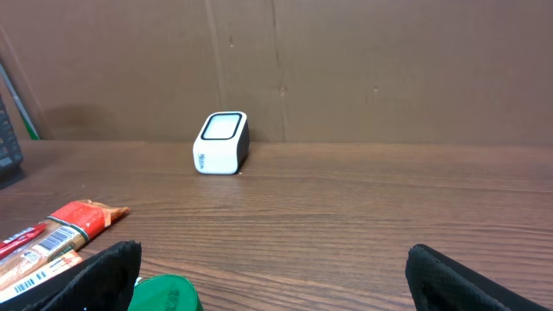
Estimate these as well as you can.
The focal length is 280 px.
Does hugging the left side of the frame give less or more clearance from the barcode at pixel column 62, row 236 than hugging the right side?
A. more
B. less

B.

After turning this image 90 degrees to the left, is the barcode in the top or bottom half?
A. bottom
B. top

A.

Moving sideways, through which edge could the packet at pixel column 79, row 220 leave the frame only after the longer trip: left or right?
A. left
B. right

B.

